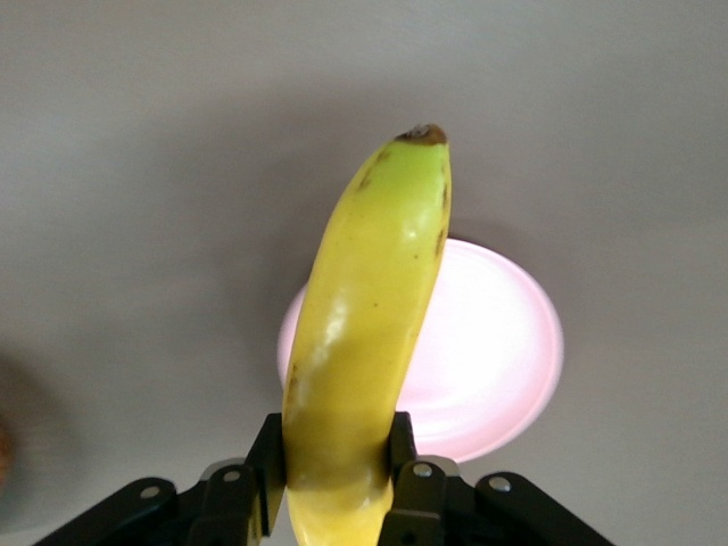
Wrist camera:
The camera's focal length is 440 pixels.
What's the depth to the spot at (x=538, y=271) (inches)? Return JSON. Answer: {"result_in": 12.2}
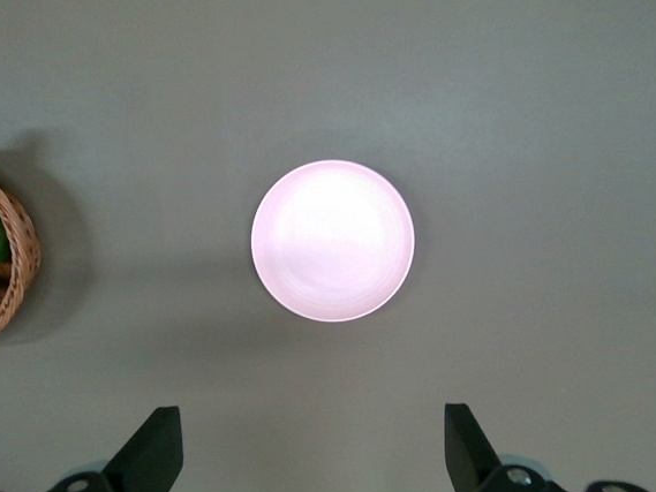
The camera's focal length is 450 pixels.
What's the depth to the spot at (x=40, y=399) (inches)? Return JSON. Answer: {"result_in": 23.8}
